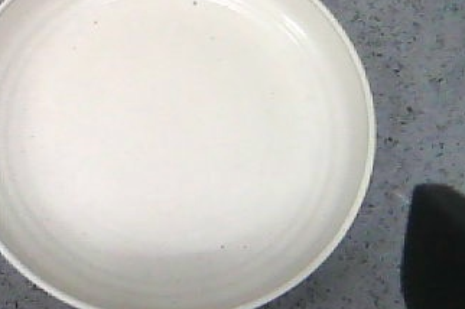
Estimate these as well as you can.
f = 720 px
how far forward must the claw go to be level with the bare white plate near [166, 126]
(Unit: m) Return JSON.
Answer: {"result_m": 0.208}
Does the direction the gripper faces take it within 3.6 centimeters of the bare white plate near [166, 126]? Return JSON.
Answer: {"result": false}
